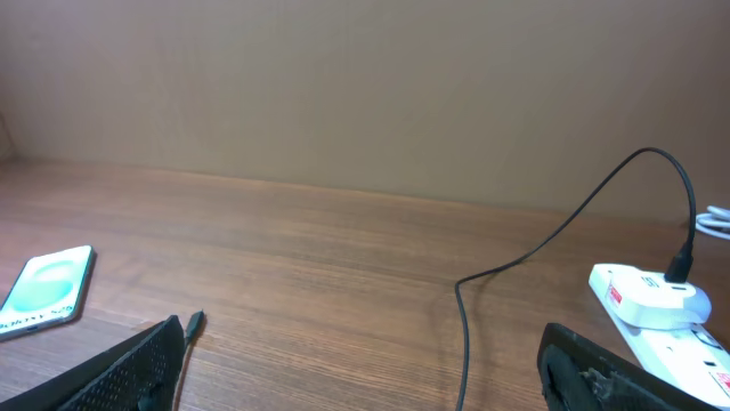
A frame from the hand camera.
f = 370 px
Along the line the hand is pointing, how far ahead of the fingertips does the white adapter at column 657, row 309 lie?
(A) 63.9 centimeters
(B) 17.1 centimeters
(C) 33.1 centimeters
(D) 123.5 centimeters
B
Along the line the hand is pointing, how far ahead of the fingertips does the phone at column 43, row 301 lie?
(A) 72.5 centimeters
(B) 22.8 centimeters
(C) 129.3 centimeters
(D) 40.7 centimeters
B
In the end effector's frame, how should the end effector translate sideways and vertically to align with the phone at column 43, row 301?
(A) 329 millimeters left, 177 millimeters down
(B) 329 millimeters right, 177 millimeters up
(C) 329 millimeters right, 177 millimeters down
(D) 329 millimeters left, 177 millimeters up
A
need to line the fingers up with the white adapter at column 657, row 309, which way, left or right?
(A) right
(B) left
A
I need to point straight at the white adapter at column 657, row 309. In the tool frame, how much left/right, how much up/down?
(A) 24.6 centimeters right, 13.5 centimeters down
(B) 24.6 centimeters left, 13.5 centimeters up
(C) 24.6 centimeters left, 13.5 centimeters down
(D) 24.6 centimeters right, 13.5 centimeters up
A
